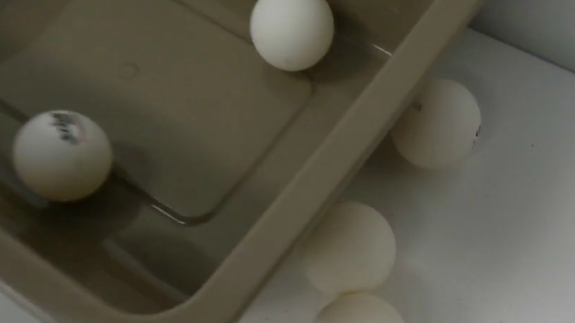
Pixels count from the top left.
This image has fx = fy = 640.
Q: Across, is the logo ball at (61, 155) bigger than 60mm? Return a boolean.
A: False
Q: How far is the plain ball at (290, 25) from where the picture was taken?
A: ~304mm
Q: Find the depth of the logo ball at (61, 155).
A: ~275mm
